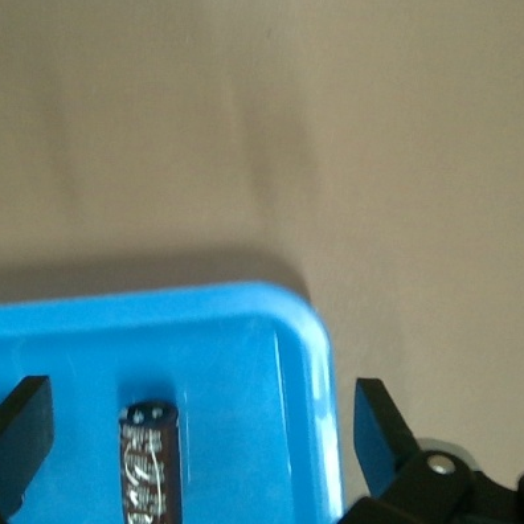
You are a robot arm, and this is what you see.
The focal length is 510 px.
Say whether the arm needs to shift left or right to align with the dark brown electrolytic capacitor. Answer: Left
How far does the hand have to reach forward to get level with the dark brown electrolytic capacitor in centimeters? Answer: Roughly 7.2 cm
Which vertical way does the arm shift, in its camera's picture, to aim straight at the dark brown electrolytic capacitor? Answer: Down
